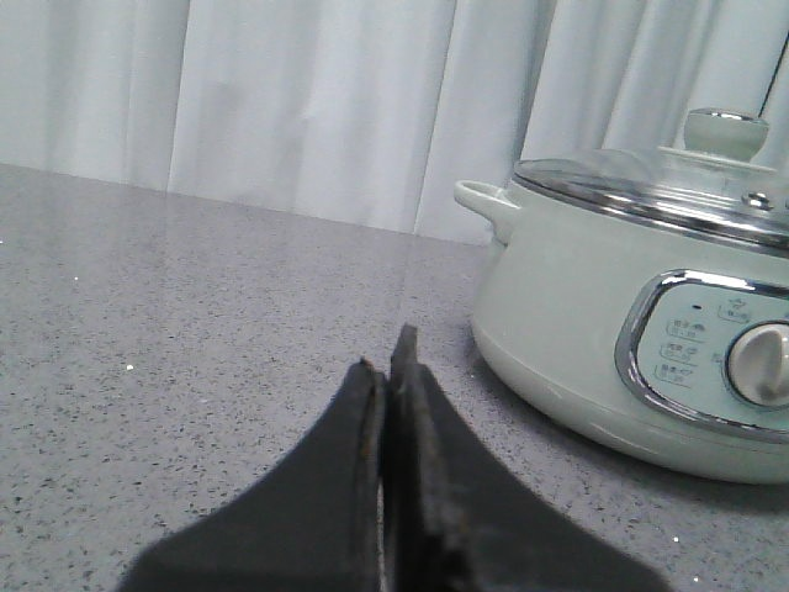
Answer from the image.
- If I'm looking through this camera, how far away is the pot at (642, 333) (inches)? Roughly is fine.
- 12 in.
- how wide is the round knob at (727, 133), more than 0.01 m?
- Yes.
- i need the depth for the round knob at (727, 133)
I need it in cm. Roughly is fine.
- 36 cm.
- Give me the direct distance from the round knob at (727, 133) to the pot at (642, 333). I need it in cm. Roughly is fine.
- 15 cm.
